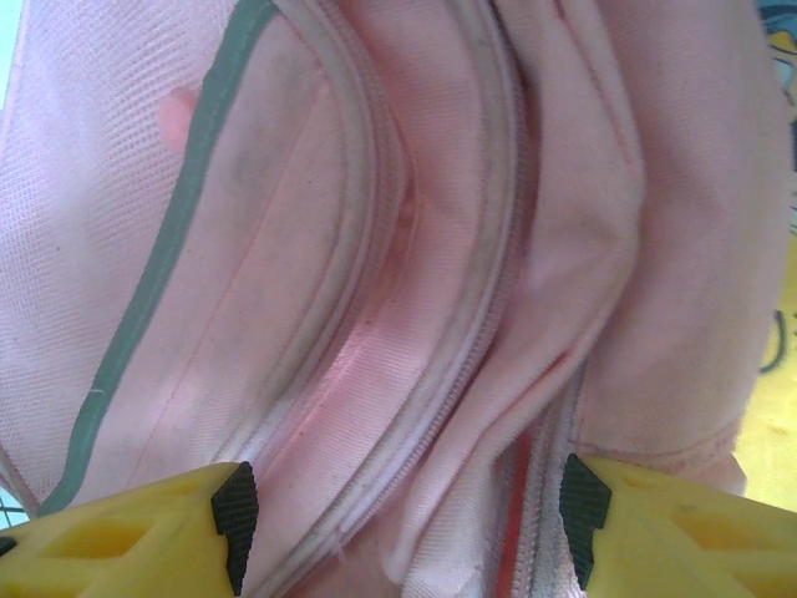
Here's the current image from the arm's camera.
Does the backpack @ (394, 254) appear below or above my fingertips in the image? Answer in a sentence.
In the image, the backpack @ (394, 254) is above the fingertips.
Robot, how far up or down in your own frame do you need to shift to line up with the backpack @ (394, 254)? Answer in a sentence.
It's 3.3 centimetres up.
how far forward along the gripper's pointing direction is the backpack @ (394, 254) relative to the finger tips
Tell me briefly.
About 3.6 centimetres, forward only.
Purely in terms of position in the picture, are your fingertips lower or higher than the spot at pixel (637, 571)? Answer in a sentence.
The fingertips are higher in the picture.
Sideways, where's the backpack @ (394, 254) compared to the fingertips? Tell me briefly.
Estimate: 0.3 centimetres left.
